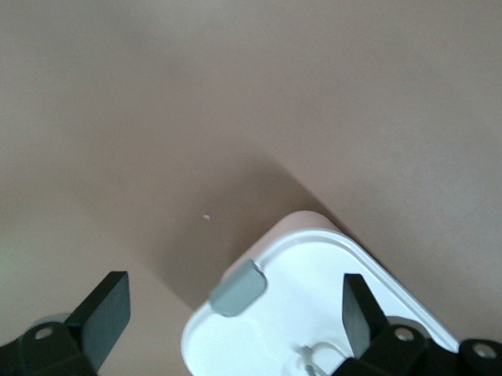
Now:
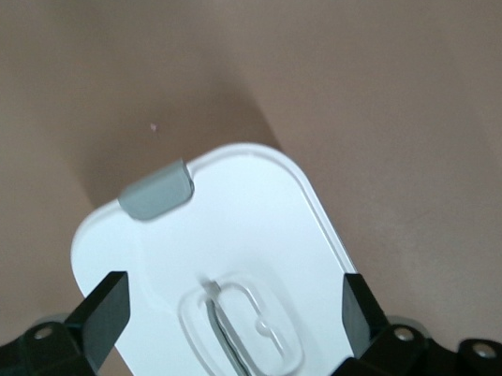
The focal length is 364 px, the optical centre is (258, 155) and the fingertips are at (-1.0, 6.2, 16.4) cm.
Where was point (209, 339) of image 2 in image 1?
out of view
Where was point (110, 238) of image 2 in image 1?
[212, 334]
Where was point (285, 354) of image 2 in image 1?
out of view
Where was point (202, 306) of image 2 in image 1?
[301, 367]
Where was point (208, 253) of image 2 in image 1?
[294, 326]
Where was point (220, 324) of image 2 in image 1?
out of view
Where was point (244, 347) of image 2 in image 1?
out of view
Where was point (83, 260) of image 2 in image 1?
[197, 356]
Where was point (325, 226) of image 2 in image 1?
[385, 279]
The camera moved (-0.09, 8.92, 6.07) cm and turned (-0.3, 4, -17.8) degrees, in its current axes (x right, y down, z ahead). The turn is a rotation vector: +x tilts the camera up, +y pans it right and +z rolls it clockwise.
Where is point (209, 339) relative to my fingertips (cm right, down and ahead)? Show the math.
Same point in image 1: out of view, so can't triangulate
Estimated depth ≈ 34.1 cm
Right of the camera ≈ -4.7 cm
Down from the camera ≈ 17.4 cm
Offset = (right, down, depth) - fingertips = (-4.7, 17.4, 34.1) - (-1.0, 6.2, 16.4) = (-3.7, 11.2, 17.7) cm
If I closed now, would that point be between the fingertips? no
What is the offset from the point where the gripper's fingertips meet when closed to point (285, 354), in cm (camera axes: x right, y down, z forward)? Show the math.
Same point in image 1: out of view, so can't triangulate
Estimated depth ≈ 33.9 cm
Right of the camera ≈ 2.5 cm
Down from the camera ≈ 18.7 cm
Offset = (right, down, depth) - fingertips = (2.5, 18.7, 33.9) - (-1.0, 6.2, 16.4) = (3.5, 12.5, 17.5) cm
If I closed now, would that point be between the fingertips? no
